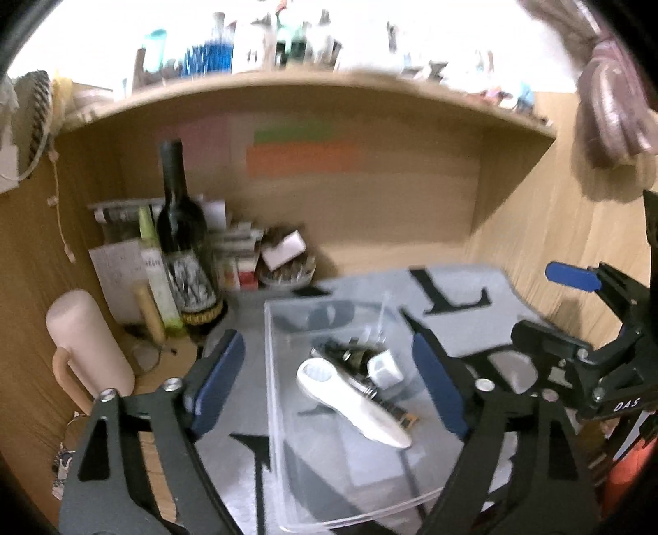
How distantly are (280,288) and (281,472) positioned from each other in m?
0.319

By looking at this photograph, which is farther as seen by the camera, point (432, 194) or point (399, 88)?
point (432, 194)

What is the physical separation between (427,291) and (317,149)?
0.344 meters

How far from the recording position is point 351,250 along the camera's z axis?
54.8 cm

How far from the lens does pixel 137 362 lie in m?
0.290

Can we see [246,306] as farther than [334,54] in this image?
Yes

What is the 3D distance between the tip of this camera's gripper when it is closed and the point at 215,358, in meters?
0.063

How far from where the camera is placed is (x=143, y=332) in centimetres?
34.2

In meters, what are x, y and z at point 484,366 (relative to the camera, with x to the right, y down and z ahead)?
(0.225, 0.145, 0.298)

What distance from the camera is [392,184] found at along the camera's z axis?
19.61 inches

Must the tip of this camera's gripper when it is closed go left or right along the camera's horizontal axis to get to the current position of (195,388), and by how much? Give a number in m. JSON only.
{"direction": "left", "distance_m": 0.045}

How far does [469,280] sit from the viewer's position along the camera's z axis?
0.491 metres

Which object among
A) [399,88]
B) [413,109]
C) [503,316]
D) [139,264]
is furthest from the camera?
[503,316]

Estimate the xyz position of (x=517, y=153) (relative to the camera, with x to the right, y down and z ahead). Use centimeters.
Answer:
(39.2, -23.6, 38.0)

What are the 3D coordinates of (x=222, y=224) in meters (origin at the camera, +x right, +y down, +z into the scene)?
(-0.160, -0.063, 0.350)

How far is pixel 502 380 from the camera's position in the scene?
0.270 m

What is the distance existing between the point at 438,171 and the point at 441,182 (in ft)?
0.088

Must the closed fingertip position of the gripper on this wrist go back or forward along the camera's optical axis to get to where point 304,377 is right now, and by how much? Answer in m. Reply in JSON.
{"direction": "forward", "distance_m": 0.128}

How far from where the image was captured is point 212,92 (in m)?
0.199

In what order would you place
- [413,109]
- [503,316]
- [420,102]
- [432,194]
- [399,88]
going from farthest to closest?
[432,194]
[503,316]
[413,109]
[420,102]
[399,88]

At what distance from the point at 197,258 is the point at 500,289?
564 millimetres

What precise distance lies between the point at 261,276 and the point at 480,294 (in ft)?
1.435

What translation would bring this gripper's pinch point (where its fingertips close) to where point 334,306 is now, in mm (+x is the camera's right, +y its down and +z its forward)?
(5, 18, 200)

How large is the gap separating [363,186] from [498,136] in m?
0.345

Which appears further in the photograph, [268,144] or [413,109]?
[268,144]

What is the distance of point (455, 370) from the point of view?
0.253 feet

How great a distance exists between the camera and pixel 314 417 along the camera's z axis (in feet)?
0.807
